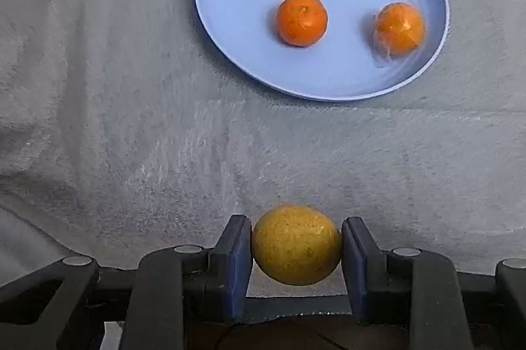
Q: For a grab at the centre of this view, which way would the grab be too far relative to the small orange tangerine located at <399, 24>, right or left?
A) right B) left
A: B)
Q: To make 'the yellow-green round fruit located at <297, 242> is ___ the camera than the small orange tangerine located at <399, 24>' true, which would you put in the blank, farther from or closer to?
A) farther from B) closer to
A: B)
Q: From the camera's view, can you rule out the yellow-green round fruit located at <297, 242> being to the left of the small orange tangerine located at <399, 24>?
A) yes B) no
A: B)
